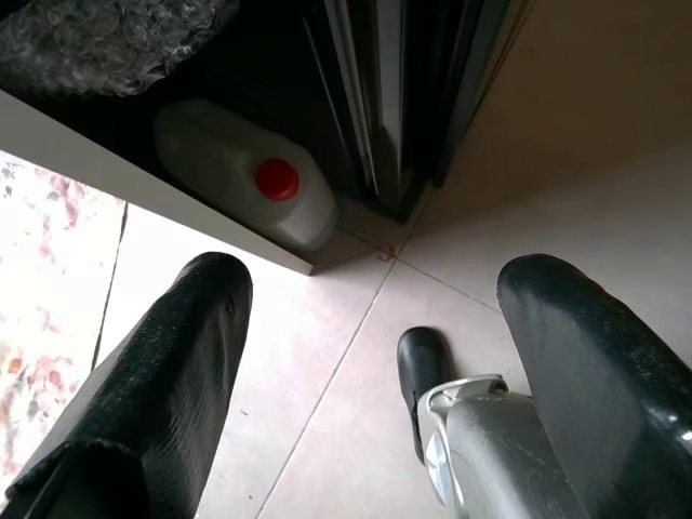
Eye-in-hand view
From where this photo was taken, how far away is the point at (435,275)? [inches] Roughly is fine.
26 in

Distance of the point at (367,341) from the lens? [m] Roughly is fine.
0.66 m

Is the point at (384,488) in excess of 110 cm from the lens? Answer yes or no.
No

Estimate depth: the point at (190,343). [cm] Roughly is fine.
7 cm

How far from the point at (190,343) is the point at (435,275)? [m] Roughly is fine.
0.61 m

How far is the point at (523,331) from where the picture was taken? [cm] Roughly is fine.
9 cm

